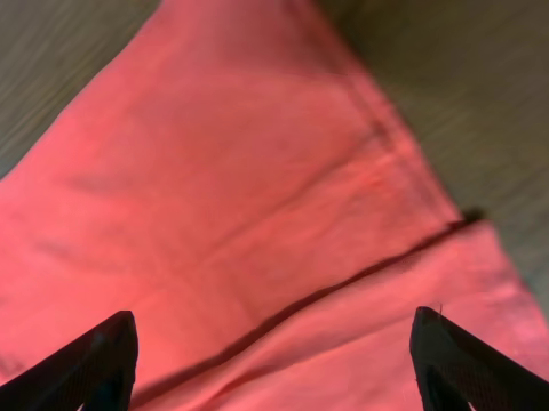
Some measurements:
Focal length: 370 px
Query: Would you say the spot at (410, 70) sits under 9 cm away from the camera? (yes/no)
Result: no
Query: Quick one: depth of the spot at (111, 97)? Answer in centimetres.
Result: ~25.0 cm
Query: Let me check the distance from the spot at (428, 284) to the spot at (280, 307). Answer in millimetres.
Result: ~90 mm
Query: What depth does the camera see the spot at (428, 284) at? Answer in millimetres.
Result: ~213 mm
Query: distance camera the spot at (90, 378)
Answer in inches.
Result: ~2.8 in
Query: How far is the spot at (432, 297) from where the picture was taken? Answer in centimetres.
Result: ~21.3 cm
